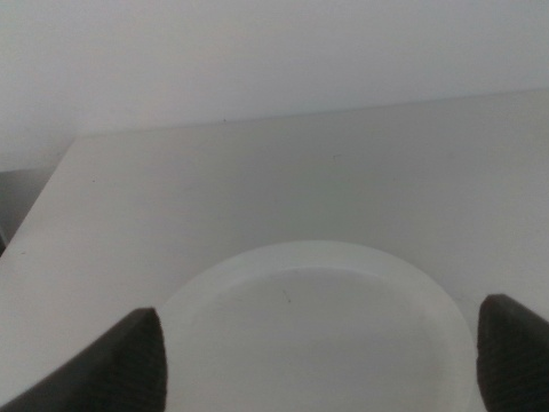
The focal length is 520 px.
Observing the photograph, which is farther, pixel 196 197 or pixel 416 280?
pixel 196 197

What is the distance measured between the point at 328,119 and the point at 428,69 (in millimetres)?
132

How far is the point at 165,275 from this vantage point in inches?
15.13

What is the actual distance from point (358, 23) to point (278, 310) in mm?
375

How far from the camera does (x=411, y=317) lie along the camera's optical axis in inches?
12.42

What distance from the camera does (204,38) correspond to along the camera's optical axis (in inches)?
22.70

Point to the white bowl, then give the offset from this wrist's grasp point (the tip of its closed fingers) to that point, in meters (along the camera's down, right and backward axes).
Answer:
[309,321], offset (0.041, 0.010, -0.204)

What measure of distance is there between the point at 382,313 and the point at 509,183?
0.204m

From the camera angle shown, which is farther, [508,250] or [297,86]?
[297,86]

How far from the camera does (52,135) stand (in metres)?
0.627

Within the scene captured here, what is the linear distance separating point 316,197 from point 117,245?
6.71 inches

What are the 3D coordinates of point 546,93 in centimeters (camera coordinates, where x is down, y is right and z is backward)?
(-13.7, 33.0, -61.3)

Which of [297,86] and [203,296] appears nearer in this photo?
[203,296]

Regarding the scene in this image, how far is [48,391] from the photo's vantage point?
0.084m

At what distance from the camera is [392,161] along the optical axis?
19.73 inches

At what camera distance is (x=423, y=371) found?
280 mm

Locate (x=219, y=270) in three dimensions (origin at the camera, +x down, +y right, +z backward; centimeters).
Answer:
(4.5, -3.8, -36.2)

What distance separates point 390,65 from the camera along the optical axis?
600 mm
